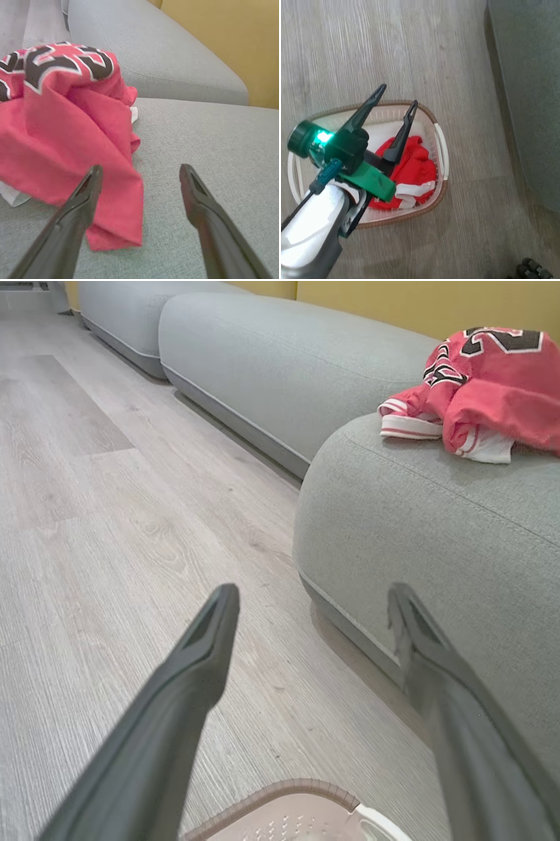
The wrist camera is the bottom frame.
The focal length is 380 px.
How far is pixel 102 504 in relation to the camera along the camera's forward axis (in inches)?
36.82

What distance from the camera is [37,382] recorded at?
1595 millimetres

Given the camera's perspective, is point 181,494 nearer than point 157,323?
Yes

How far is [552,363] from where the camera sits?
0.332 m

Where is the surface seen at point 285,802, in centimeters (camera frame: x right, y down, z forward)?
(0.4, 21.3, 33.9)

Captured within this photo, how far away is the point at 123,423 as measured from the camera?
1.328m

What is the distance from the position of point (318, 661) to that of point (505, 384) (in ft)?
1.518

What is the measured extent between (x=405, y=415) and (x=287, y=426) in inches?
22.25

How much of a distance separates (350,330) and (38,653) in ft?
3.259

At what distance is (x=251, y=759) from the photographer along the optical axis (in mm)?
501

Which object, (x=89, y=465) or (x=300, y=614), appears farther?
(x=89, y=465)

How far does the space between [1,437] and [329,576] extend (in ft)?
3.833

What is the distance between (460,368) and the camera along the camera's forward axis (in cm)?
37.6

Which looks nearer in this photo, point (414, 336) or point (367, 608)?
point (367, 608)

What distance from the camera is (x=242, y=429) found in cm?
115.7

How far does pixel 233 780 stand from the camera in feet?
1.577

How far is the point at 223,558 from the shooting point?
31.61 inches

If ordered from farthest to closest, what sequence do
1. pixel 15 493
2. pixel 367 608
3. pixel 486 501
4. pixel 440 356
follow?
pixel 15 493, pixel 367 608, pixel 440 356, pixel 486 501

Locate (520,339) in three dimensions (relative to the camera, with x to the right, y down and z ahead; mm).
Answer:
(241, -225, 346)

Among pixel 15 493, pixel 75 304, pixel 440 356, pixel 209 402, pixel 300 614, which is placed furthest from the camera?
pixel 75 304

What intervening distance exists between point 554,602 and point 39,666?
664mm

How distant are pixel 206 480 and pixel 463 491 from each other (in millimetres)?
795

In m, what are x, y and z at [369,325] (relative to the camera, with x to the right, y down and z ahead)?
(0.260, -0.701, 1.073)
